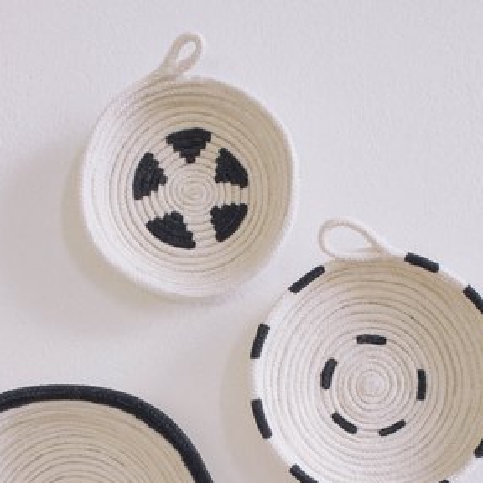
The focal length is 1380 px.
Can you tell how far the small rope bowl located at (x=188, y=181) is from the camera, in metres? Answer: 0.735 m
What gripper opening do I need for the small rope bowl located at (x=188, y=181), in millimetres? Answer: 111 mm
